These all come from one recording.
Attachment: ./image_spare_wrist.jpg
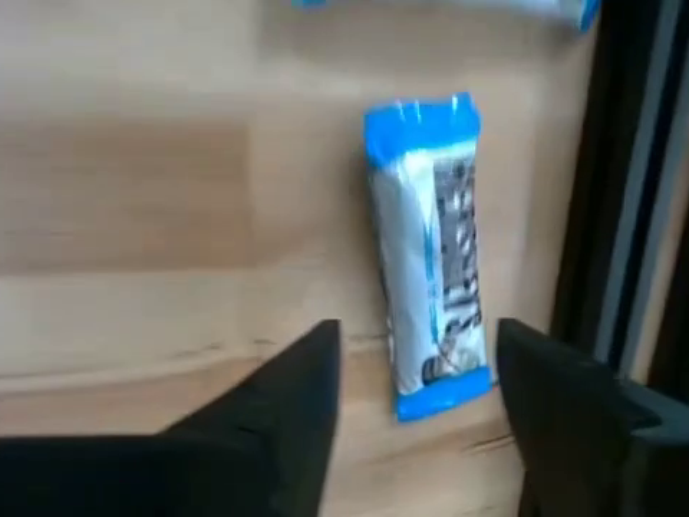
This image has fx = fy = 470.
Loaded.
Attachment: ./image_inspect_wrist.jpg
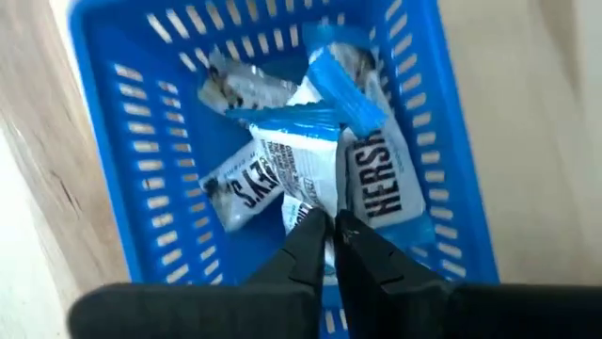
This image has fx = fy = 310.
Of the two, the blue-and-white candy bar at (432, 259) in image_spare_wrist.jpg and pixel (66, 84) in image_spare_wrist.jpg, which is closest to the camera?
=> pixel (66, 84) in image_spare_wrist.jpg
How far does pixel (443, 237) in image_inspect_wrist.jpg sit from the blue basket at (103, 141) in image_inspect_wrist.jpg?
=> around 12.2 centimetres
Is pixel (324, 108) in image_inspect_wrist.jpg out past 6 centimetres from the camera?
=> yes
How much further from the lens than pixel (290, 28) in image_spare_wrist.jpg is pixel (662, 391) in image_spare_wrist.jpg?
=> around 6.4 centimetres
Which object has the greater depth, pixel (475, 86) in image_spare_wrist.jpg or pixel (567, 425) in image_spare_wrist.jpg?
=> pixel (475, 86) in image_spare_wrist.jpg
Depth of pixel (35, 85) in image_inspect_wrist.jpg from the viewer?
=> around 15.3 centimetres
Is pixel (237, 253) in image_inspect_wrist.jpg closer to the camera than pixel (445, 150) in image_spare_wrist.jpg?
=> no
